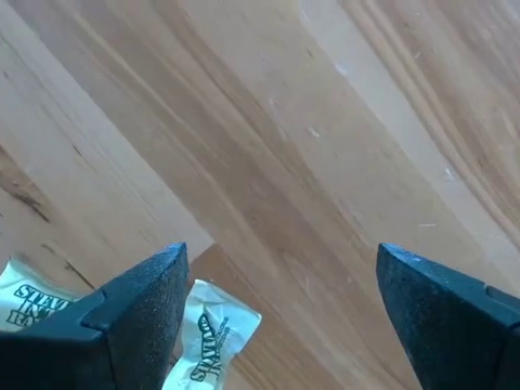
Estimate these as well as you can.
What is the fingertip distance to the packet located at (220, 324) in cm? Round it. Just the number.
6
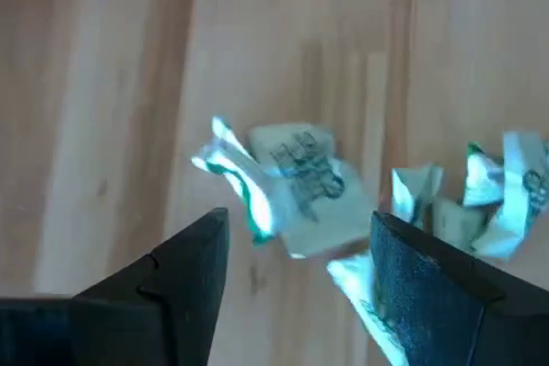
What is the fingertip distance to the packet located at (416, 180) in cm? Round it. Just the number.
7
